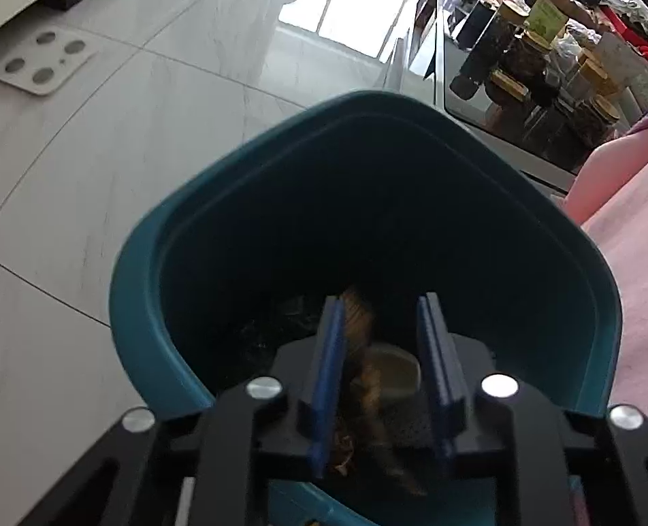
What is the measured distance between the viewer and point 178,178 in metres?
0.928

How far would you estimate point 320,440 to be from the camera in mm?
75

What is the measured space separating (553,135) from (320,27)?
1.058 meters

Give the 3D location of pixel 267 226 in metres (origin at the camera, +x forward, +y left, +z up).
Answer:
(0.211, 0.029, 0.018)

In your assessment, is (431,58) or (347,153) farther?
(431,58)

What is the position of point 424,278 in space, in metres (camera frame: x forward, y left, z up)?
(0.272, -0.066, -0.011)

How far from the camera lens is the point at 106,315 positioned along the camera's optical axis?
73.0 cm

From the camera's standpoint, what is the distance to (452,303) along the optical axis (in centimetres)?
27.0

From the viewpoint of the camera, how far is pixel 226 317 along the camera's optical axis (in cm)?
24.2

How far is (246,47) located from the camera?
1.263 metres

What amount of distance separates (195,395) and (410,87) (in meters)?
1.140

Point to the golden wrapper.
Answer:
(359, 383)

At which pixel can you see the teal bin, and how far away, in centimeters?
(261, 186), 18.1 centimeters

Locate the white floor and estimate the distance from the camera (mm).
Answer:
[43,186], 799 mm

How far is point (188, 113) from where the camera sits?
3.396 feet

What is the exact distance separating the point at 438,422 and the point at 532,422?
19mm

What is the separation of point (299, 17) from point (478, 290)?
156.6 cm

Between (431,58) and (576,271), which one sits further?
(431,58)

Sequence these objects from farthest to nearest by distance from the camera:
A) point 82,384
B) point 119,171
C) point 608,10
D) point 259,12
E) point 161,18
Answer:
point 608,10 > point 259,12 > point 161,18 > point 119,171 > point 82,384

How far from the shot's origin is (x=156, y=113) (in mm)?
1001
